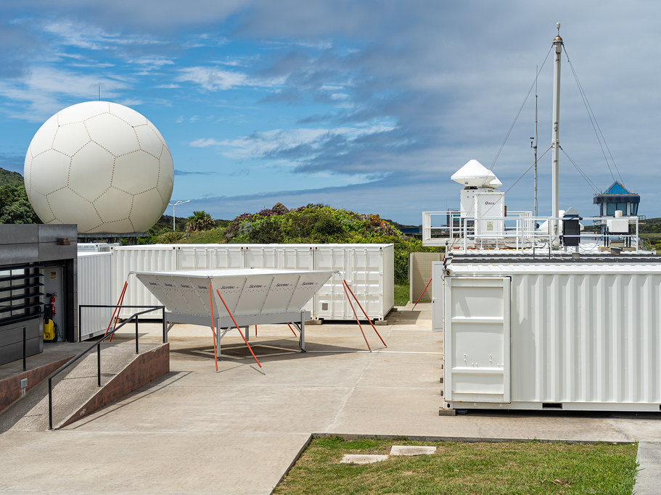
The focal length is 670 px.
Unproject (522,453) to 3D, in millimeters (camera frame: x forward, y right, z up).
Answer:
(8446, 2441, -2616)

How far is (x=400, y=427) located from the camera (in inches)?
391

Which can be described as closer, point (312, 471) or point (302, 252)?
point (312, 471)

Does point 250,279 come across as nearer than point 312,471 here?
No

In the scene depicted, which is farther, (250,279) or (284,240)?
(284,240)

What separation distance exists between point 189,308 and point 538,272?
29.3ft

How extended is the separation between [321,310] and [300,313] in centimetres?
552

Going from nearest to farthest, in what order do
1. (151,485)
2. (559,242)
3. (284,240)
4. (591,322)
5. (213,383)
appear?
(151,485) < (591,322) < (213,383) < (559,242) < (284,240)

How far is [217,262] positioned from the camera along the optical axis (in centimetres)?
2335

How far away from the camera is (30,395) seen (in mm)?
11266

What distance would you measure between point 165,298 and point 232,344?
3043 mm

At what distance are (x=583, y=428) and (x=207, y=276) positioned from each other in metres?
8.59

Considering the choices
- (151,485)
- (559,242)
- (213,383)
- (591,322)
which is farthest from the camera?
(559,242)

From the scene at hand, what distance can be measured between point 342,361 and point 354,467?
7782 millimetres

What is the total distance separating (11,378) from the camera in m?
11.0

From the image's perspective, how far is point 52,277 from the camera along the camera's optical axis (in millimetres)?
15200

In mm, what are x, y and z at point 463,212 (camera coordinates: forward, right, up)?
(26390, 5263, 1379)

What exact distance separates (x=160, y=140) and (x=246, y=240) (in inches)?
524

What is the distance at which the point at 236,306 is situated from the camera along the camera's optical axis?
15.9m

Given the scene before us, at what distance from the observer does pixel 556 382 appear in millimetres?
10312

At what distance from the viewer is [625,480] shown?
22.4 ft

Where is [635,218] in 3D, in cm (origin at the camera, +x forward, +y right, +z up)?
(1764, 811, 77)

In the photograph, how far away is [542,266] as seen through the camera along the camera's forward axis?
35.4 feet
